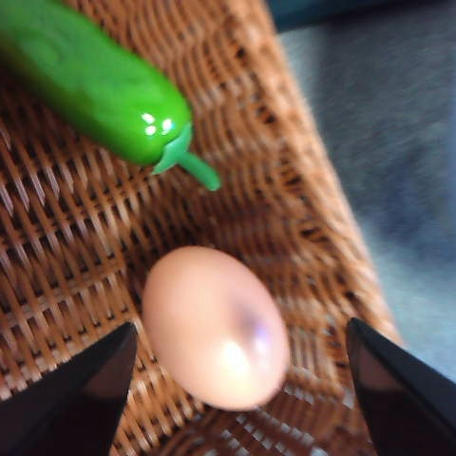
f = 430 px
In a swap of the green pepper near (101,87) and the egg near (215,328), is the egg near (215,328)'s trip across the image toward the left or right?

left

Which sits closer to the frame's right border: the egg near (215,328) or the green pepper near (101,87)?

the egg

